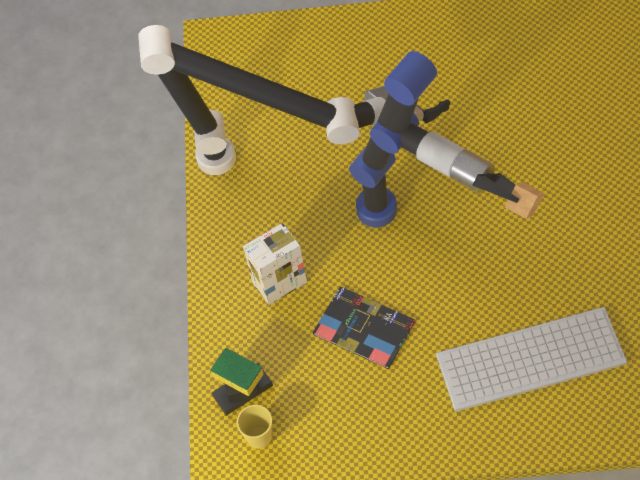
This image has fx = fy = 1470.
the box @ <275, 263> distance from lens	296 cm
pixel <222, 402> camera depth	295 cm
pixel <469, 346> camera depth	298 cm
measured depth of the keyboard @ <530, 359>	295 cm
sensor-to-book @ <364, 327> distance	303 cm
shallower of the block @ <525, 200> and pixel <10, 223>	the block @ <525, 200>
